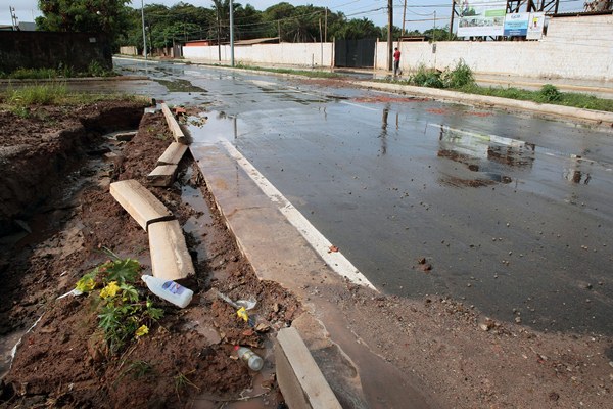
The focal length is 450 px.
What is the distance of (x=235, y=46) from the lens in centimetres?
6175

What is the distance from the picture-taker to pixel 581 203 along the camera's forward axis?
217 inches

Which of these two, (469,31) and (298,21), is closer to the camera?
(469,31)

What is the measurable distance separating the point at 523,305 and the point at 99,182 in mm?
6776

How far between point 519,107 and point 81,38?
24.6 m

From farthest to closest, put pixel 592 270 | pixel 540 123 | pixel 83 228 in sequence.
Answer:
pixel 540 123, pixel 83 228, pixel 592 270

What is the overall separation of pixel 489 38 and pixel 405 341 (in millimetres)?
32392

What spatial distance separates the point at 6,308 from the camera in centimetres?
399

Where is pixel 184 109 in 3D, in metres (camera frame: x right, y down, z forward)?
(-3.54, -2.74, 12.98)

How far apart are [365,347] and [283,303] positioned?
77cm

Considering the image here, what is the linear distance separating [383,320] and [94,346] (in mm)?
1917

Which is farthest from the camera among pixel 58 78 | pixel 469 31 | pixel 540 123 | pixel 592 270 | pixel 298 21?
pixel 298 21

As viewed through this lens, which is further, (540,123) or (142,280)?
(540,123)

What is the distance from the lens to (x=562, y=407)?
243cm

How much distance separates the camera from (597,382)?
2600 mm

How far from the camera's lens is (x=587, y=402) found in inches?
96.9

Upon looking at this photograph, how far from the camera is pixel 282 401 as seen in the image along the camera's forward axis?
8.37 ft

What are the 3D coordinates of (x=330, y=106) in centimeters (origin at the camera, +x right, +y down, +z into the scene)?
(78, -315, 1445)

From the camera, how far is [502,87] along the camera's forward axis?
2002cm

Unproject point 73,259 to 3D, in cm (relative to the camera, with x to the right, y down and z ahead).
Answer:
(-251, 59, 480)

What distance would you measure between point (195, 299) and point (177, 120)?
8791mm

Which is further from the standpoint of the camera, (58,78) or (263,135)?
(58,78)

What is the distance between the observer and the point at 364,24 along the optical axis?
6938cm
